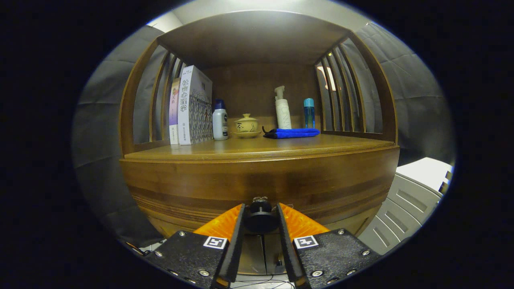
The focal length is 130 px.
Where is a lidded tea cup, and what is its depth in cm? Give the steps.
Pixel: (247, 125)
Edge pixels: (235, 126), (258, 125)
Apparent size = √((258 − 235)² + (126 − 125)²) = 23 px
Real size ≈ 6.7 cm
Depth = focal length × real size / apparent size = 130 × 6.7 / 23 = 37.9 cm
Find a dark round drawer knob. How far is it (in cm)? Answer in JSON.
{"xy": [260, 216], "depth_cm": 11.7}
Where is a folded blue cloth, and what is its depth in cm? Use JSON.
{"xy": [293, 132], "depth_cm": 32.9}
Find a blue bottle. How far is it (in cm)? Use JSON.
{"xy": [309, 113], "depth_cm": 39.8}
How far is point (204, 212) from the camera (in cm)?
15.7
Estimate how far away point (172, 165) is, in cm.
14.8
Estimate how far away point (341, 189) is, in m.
0.159
